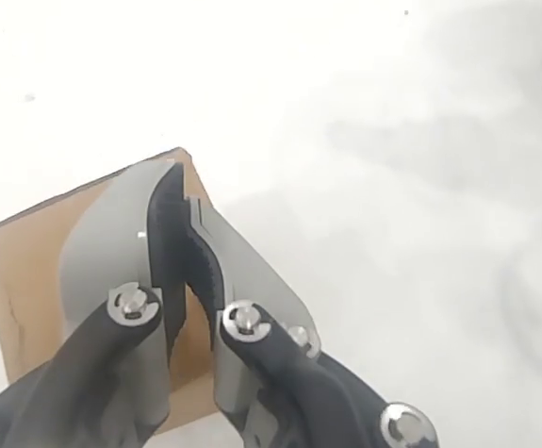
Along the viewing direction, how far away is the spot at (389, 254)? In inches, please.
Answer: I'd estimate 9.3in.
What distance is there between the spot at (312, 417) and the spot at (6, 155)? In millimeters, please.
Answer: They're about 276mm apart.
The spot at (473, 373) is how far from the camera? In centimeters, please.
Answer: It's 21.2cm away.
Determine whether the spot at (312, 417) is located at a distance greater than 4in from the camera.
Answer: no
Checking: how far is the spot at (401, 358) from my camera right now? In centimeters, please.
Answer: Around 21.5cm.
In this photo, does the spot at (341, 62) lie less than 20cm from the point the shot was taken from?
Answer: no
